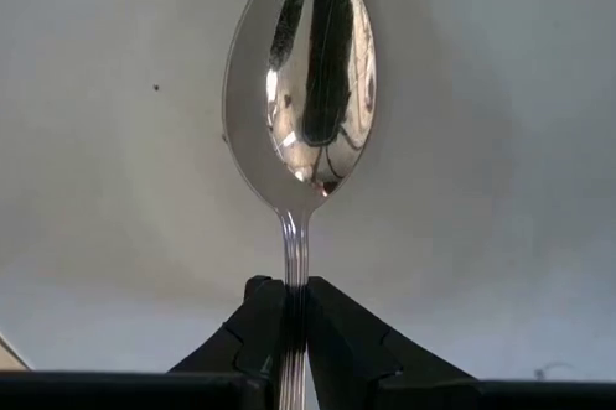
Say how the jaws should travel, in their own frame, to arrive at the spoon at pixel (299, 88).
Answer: Right 0.1 centimeters, up 5.4 centimeters, forward 1.3 centimeters.
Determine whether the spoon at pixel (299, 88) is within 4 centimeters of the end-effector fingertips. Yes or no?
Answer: No.
